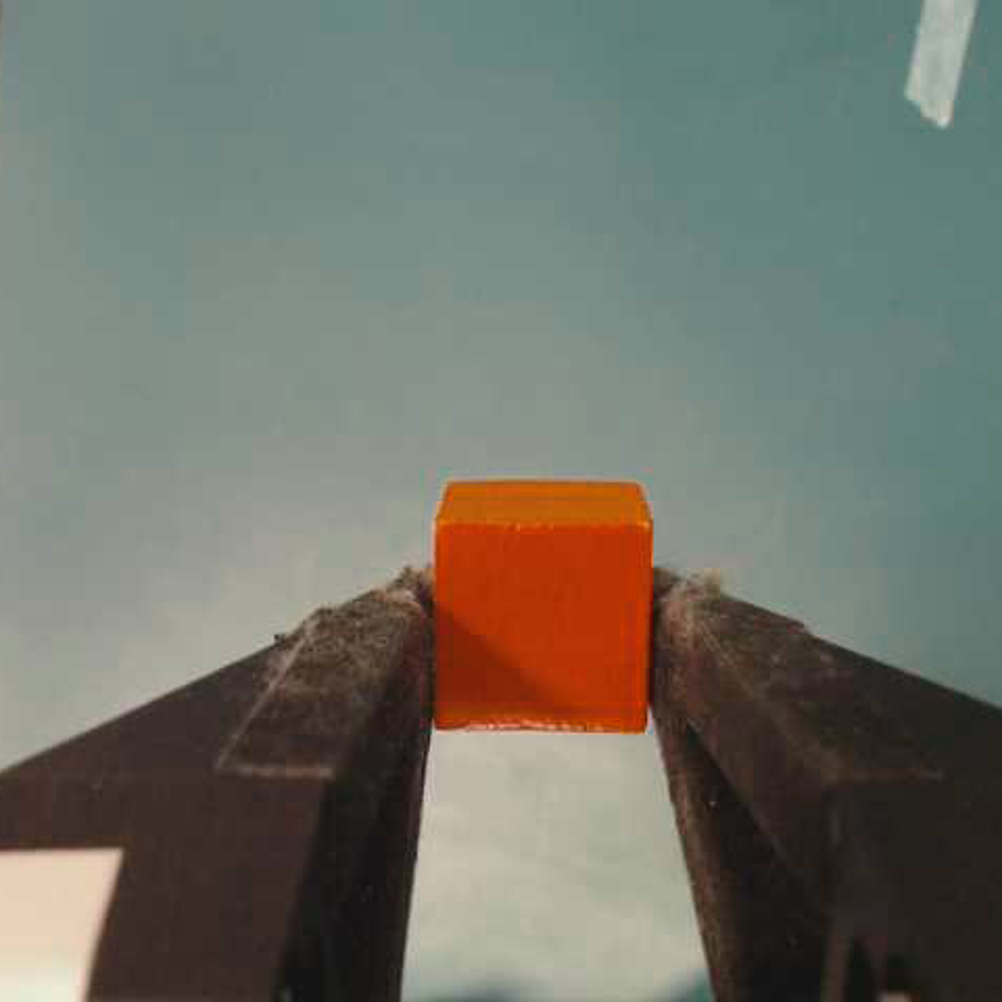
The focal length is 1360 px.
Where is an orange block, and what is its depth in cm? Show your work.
Location: (541, 604)
Endpoints: (542, 481), (542, 729)
Size in the image = 729 - 481 = 248 px
Actual size ≈ 2.7 cm
Distance = focal length × actual size / size in the image = 1360 × 2.7 / 248 = 14.8 cm
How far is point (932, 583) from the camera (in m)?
0.360
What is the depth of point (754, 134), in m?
0.331
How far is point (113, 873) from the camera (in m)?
0.071
